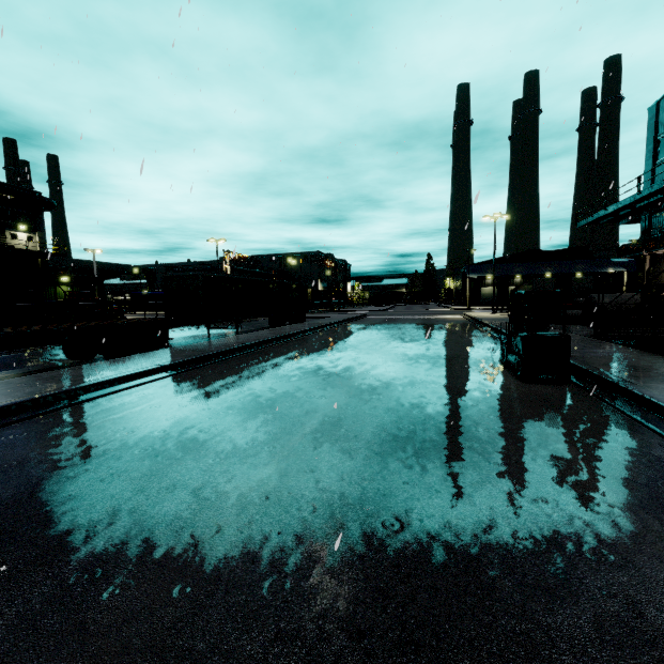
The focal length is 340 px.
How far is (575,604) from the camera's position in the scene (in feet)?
7.61

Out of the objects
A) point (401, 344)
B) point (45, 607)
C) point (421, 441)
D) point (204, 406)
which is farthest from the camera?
point (401, 344)

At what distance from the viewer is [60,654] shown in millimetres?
2067

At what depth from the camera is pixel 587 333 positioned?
1753cm

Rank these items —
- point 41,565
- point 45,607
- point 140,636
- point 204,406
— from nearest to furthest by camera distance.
point 140,636 < point 45,607 < point 41,565 < point 204,406

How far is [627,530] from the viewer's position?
9.95 ft

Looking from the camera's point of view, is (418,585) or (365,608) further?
(418,585)

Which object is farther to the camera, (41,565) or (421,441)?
(421,441)

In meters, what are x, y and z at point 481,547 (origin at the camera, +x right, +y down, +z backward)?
(1.26, 1.83, -2.87)

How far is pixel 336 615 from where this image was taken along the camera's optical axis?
7.49 feet

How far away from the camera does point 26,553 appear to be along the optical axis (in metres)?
2.94

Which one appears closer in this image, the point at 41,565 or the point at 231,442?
the point at 41,565

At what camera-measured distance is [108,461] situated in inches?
183

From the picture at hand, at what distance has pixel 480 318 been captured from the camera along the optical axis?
29.5 metres

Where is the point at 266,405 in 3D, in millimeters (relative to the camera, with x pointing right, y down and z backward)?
(-1332, 1525, -6962)

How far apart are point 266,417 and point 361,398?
2133mm

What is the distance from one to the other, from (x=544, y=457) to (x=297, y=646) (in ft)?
12.6

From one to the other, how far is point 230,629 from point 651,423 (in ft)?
21.2

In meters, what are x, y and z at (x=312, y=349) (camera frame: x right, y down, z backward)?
(-0.85, 0.79, -14.95)

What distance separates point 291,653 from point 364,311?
5727 centimetres

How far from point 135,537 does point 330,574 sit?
1852mm

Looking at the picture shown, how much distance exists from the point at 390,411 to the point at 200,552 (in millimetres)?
4205

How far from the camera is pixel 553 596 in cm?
239
